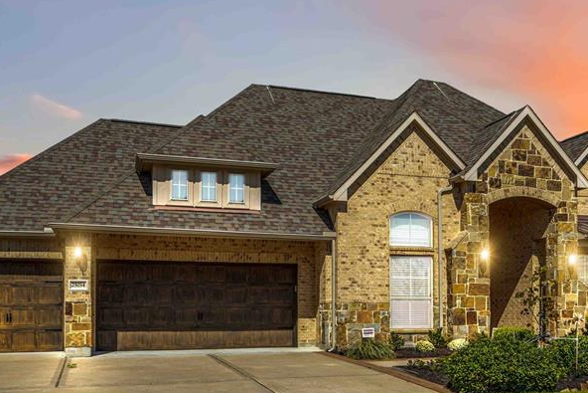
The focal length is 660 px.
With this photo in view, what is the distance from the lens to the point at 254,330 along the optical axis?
2130cm

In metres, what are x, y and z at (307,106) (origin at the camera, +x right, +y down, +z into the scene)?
(0.56, -3.62, 26.75)

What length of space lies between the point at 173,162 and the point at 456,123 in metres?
11.0

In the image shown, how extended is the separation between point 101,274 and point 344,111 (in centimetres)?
1196

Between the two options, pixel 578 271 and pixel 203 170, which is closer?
pixel 203 170

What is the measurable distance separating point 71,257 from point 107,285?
166 cm

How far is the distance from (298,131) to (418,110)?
15.2 ft

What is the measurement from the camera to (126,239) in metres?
20.2

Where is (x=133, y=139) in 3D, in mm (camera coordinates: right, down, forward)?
(-6061, -2136, 25099)

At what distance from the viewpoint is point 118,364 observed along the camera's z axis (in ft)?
56.9

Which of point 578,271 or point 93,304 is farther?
point 578,271

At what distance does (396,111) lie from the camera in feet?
85.9

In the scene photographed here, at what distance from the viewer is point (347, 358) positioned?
1890cm

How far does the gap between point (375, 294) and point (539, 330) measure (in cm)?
650

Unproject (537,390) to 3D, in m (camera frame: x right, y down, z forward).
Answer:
(4.92, 3.91, 13.02)

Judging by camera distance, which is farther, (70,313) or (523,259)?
(523,259)

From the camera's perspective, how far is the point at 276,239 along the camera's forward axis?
20.9 metres

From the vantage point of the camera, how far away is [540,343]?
19.3 metres

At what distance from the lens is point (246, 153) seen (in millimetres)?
22111

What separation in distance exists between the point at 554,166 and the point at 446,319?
6.51 m

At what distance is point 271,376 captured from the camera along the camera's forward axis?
49.3 ft
